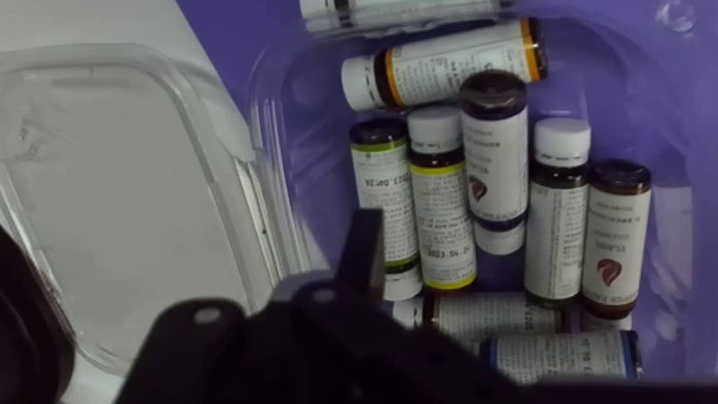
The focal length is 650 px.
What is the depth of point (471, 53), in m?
0.241
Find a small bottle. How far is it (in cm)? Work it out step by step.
Position in the image: (379, 133)
Edge pixels: (377, 119), (394, 299)
Span in pixels = √((394 − 377)² + (299 − 119)²) = 181 px
Actual span ≈ 8.1 cm
Depth = focal length × actual span / span in pixels = 650 × 8.1 / 181 = 29.1 cm
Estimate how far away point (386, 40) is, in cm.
26.0
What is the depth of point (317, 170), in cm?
29.4
